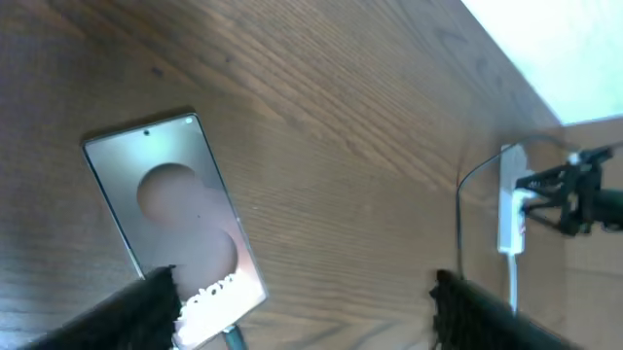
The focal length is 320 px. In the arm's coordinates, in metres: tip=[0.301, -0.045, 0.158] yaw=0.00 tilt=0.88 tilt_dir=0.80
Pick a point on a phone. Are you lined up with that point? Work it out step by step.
Phone: at (152, 164)
Going straight down, the gripper lands at: (161, 244)
Offset right in the image ≈ -0.011 m
Offset up in the image ≈ 0.055 m
Image right, in the arm's axes = (cos(yaw), sin(yaw)) = (cos(0.00), sin(0.00)) = (1.000, 0.000)
Image up, in the arm's axes = (-sin(yaw), cos(yaw)) = (0.000, 1.000)
Move = offset right × image right + offset up × image up = -0.011 × (1.000, 0.000) + 0.055 × (0.000, 1.000) = (-0.011, 0.055) m
Target = tip + move = (0.301, -0.045) + (-0.011, 0.055) = (0.290, 0.010) m
Distance to move = √((-0.011)² + 0.055²) = 0.056 m
Lined up (within 0.02 m)? 0.056 ≥ 0.02, so no
